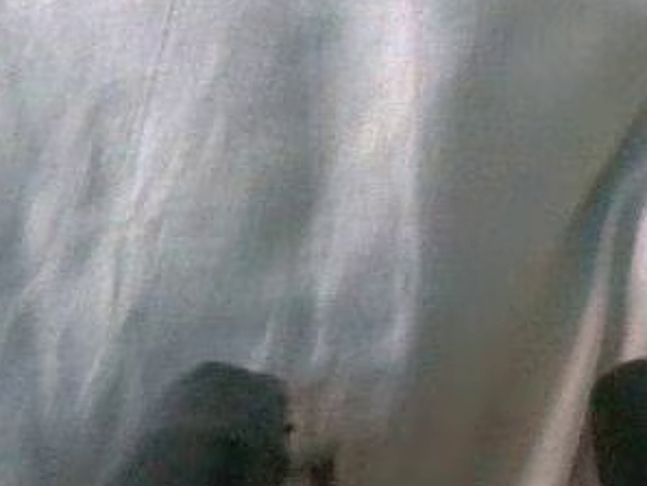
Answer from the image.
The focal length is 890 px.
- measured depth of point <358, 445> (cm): 12.8
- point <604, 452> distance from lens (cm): 11.4
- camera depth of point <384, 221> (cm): 12.1
